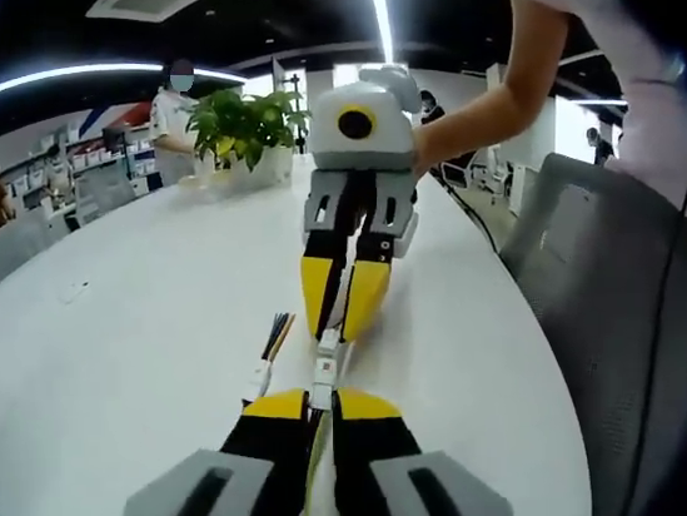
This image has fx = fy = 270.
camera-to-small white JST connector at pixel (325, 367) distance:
134 millimeters
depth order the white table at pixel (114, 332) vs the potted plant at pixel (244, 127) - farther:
the potted plant
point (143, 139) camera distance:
3544 millimeters
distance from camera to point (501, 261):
320 millimeters
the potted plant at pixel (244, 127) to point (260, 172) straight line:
140 millimeters
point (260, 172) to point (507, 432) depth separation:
576 millimeters
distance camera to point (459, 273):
289 millimeters
